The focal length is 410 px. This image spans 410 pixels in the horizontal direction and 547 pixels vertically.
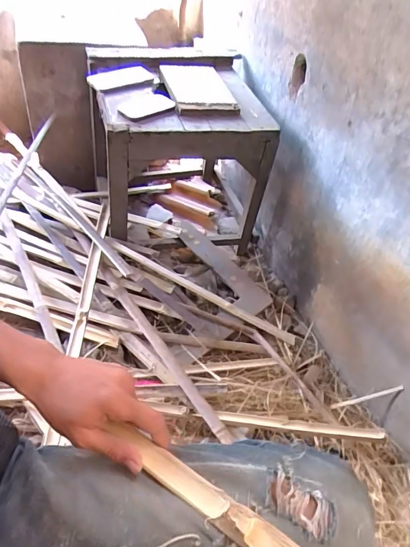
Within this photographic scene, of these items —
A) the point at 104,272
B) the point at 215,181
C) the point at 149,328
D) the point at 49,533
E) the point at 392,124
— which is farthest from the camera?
the point at 215,181

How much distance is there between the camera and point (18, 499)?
394mm

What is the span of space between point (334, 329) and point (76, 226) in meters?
0.74

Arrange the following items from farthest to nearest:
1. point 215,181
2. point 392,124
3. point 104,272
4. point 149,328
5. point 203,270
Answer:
point 215,181, point 203,270, point 104,272, point 149,328, point 392,124

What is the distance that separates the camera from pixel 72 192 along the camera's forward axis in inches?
54.44

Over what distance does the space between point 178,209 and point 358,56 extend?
2.634 feet

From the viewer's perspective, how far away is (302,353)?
1.05 metres

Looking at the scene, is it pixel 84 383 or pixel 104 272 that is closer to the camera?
pixel 84 383

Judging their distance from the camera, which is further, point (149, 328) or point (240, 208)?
point (240, 208)

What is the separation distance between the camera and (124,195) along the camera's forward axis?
1076 millimetres

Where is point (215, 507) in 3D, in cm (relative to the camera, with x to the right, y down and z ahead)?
(0.9, 19.7, 34.7)

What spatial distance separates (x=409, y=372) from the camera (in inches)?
32.15

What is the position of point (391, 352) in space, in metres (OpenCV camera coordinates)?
(0.381, 0.161, 0.839)

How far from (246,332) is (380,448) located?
39.0 centimetres

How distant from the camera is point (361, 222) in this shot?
0.86 m

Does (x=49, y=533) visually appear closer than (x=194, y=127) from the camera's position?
Yes

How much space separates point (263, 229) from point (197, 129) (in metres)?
0.44

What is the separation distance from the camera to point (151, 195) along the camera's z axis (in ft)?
4.88

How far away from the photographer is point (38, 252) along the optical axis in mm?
1118

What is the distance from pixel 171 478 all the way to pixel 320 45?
0.82 metres

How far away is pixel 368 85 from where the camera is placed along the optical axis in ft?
2.68

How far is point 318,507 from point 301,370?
682 millimetres

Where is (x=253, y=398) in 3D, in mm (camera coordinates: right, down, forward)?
(110, 282, 928)
